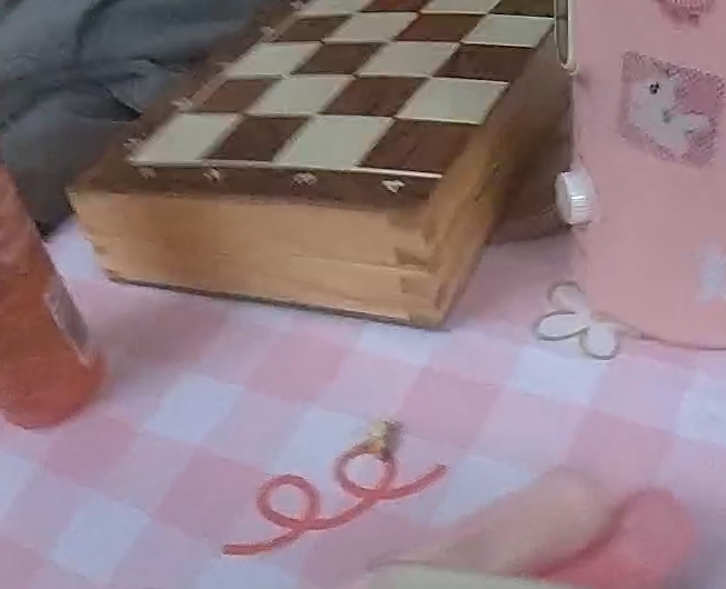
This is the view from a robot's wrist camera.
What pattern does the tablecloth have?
Pink and white checks
please estimate depth for point (398,90)
Measure in cm. Just the number.
30
Report the depth value at point (173,19). Measure in cm. Just the number.
39
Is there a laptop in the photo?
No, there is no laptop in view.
Check whether the spot seen at (574,537) lies at a greater depth than point (58,162). Return a boolean.
false
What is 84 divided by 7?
84 divided by 7 is 12.
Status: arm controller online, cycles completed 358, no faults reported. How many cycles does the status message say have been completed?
The status message says 358 cycles have been completed.
If you stretched a string from the spot seen at (574,537) straight to point (205,345), how long would it be? Measure in cm. Just the number.
15
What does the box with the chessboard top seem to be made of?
It seems to be made of wood.
